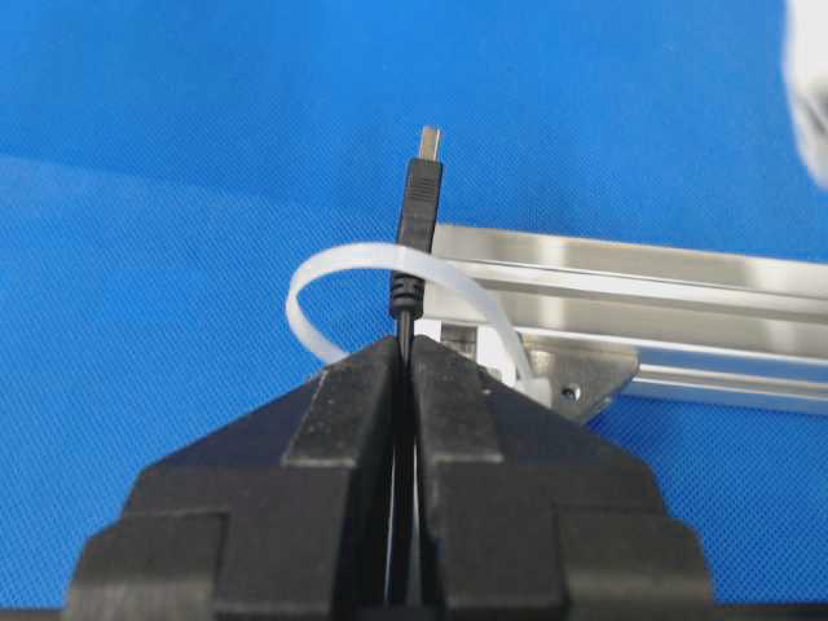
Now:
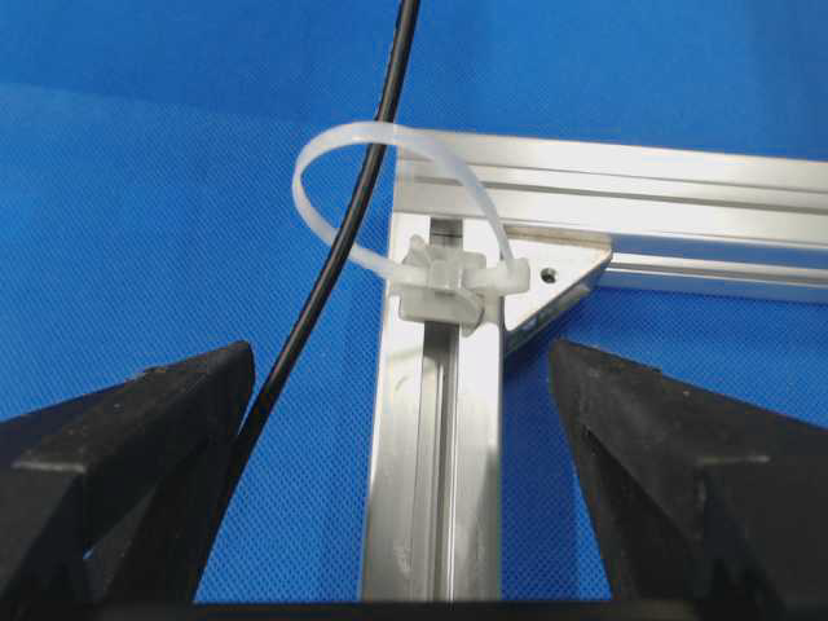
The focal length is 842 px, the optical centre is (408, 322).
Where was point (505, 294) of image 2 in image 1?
hidden
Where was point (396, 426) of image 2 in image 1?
hidden
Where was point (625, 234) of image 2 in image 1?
[648, 346]
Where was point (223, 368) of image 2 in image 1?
on the gripper
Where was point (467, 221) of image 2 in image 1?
[481, 329]
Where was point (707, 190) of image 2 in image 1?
[740, 298]
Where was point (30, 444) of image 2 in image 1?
on the gripper
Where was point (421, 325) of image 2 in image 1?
hidden
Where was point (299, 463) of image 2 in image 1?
hidden
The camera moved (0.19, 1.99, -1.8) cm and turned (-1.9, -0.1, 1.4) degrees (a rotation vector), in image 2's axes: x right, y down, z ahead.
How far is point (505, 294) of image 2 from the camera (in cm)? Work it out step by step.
In image 1: hidden, so can't triangulate
Depth by eye ~ 19.6 cm
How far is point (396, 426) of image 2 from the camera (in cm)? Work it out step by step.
In image 1: hidden, so can't triangulate
Depth by eye ~ 18.7 cm
